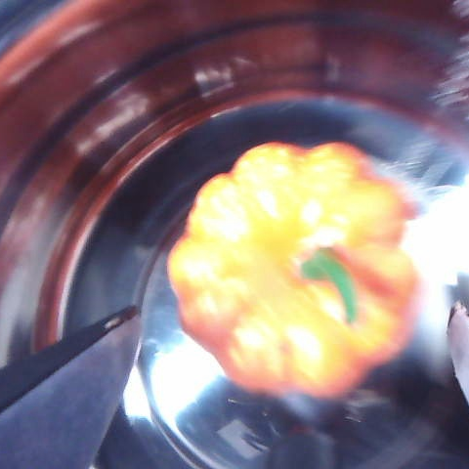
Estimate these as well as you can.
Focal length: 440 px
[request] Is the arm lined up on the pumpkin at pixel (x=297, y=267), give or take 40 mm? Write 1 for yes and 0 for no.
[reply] 1
